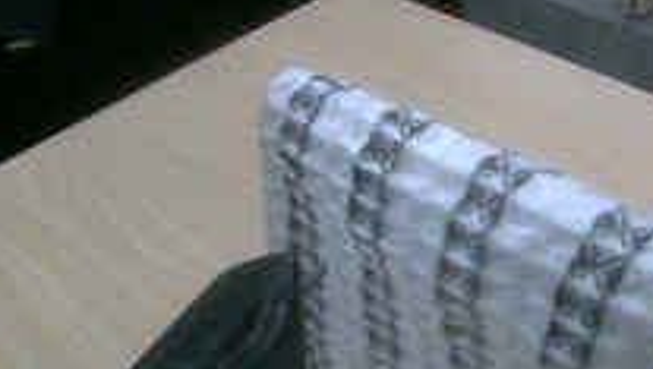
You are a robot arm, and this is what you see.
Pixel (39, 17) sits 233 mm from the camera.
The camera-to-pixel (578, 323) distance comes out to 146 mm.
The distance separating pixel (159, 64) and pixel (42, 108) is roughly 229 mm.
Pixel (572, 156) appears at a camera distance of 455 mm.
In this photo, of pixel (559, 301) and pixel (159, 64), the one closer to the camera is pixel (559, 301).
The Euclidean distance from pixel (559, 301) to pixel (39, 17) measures 178 mm.
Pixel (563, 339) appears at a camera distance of 151 mm.
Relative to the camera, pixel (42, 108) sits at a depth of 1258 mm.
